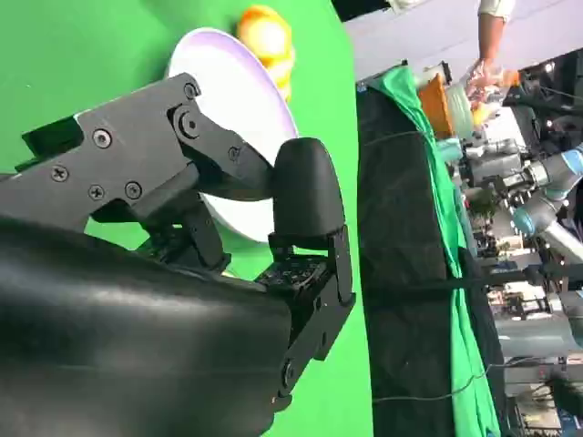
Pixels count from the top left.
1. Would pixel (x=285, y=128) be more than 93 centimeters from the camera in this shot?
no
